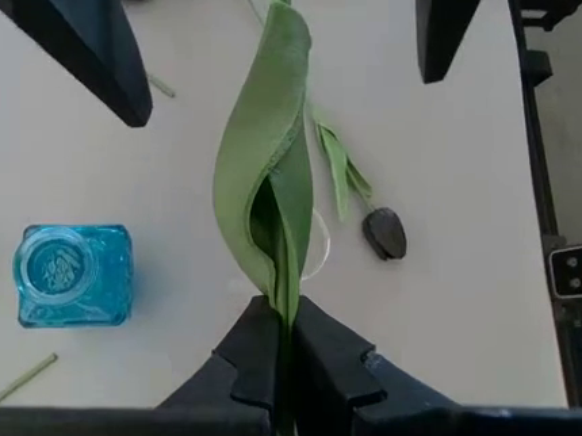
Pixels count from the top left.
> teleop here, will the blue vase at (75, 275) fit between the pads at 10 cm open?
yep
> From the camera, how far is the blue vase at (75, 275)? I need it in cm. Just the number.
24.8
